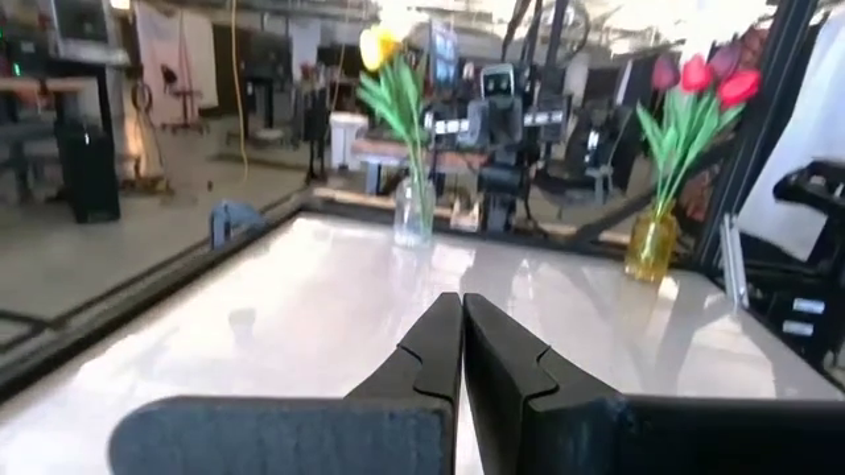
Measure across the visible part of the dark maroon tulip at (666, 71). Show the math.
Real span ~ 4.4 cm
Endpoints: (666, 57), (666, 90)
Span in pixels = 90 - 57 = 33 px
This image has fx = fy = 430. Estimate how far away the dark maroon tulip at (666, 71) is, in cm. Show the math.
Depth = focal length * real span / span in pixels = 430 * 4.4 / 33 = 57.3 cm
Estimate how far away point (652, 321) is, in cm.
55.3
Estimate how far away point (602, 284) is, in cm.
64.7
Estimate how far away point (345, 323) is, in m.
0.468
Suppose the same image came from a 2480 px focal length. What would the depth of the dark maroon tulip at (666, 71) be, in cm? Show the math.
Depth = focal length * real span / span in pixels = 2480 * 4.4 / 33 = 330.7 cm
